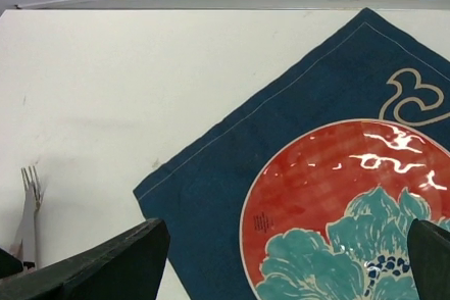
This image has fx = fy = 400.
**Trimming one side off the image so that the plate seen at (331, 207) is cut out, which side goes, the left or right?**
right

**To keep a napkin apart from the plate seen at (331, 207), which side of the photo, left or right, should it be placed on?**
left

